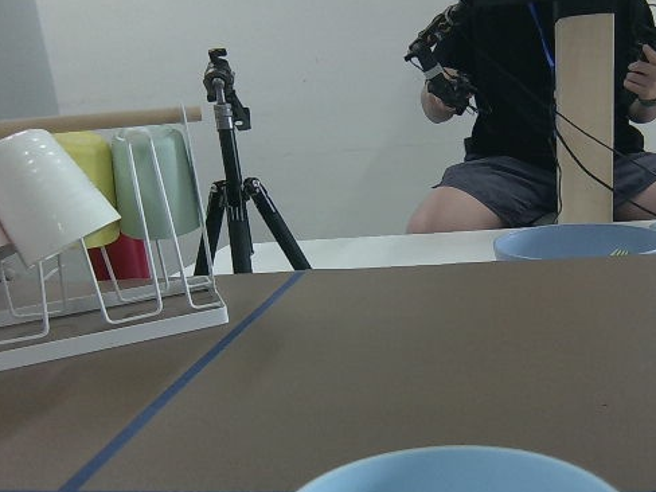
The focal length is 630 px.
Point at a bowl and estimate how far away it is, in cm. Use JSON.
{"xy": [561, 239], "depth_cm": 79.7}
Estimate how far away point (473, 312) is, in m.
0.492
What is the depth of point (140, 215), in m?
0.510
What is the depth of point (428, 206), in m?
1.393
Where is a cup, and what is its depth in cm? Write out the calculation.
Pixel: (45, 202)
Edges: (11, 135), (73, 242)
Size in the image = sqrt((73 - 11)**2 + (242 - 135)**2) = 124 px
Actual size ~ 8.7 cm
Depth = focal length * actual size / size in the image = 630 * 8.7 / 124 = 44.2 cm
